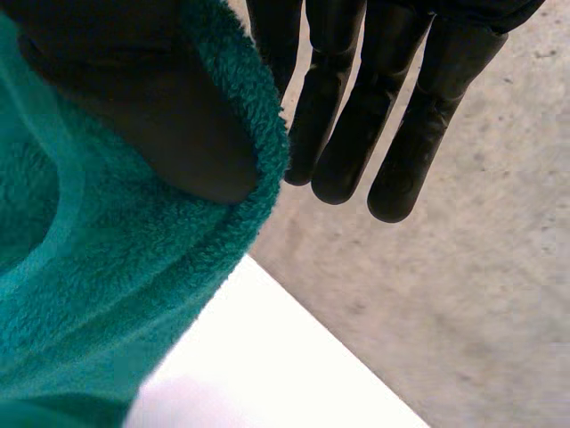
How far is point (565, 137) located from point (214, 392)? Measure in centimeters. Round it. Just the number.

59

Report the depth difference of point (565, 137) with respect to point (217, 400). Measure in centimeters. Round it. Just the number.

7

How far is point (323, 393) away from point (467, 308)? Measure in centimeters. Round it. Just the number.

27

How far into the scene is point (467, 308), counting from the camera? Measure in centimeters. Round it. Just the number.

56

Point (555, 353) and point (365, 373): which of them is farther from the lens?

point (365, 373)

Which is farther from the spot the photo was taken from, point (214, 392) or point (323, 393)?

point (323, 393)

